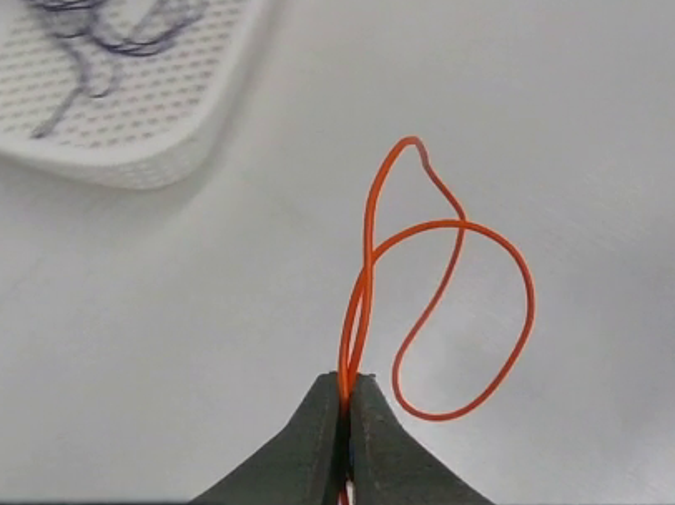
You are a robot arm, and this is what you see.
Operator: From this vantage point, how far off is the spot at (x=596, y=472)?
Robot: Around 39.3 cm
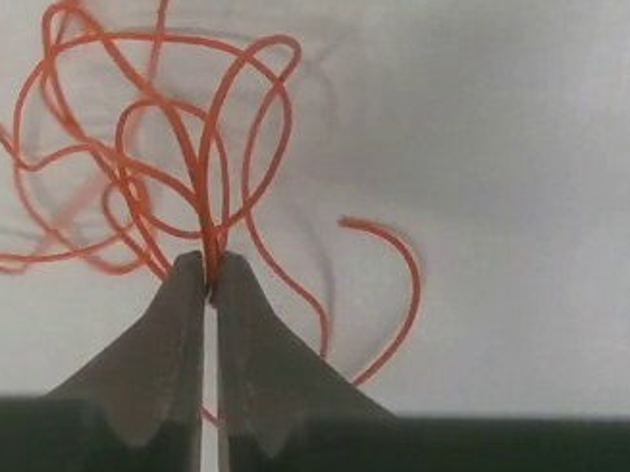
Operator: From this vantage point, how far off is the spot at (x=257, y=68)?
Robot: Around 21.1 cm
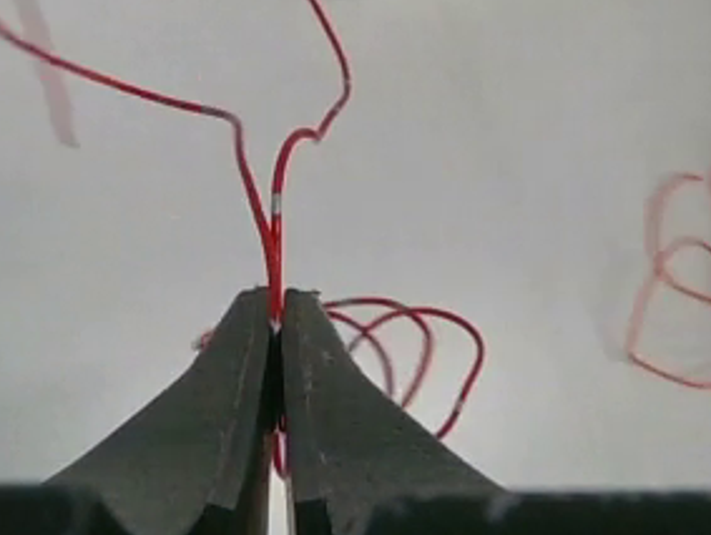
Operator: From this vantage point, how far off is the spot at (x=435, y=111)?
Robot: Around 50.4 cm
